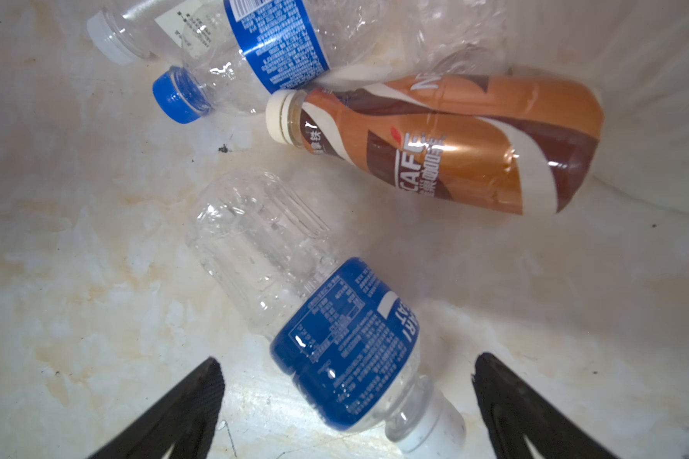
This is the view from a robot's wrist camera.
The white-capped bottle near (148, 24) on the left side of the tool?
Yes.
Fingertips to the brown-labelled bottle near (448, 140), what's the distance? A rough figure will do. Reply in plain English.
I estimate 10 cm.
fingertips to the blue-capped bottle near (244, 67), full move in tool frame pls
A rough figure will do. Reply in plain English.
The TCP reaches the blue-capped bottle near (244, 67) after a tool-frame translation of 6 cm left, 9 cm up and 11 cm forward.
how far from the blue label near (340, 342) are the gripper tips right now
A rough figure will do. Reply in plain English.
Around 1 cm to the blue label near (340, 342).
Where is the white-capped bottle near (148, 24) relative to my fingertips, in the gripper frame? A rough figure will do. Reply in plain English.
Go 12 cm left, 12 cm up and 14 cm forward.
